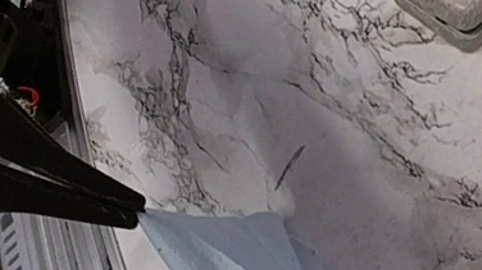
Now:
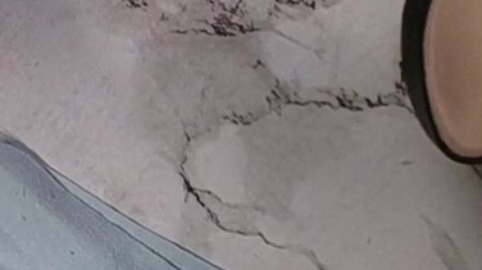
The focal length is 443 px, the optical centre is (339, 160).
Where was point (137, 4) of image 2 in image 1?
[414, 174]
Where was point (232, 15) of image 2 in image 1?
[471, 195]
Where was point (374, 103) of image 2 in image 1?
out of view
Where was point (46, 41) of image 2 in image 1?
[351, 182]
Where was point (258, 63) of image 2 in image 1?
out of view
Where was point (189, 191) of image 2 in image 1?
out of view
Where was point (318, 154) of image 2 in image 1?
out of view
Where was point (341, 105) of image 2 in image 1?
out of view
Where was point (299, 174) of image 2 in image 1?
out of view
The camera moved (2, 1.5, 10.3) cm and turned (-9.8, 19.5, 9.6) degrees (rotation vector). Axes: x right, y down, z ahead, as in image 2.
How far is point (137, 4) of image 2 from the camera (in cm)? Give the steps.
Same point in image 1: (414, 174)
Lens distortion: too large to triangulate
Depth ≈ 11.7 cm
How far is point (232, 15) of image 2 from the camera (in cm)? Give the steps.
Same point in image 1: (471, 195)
Lens distortion: too large to triangulate
Depth ≈ 11.7 cm
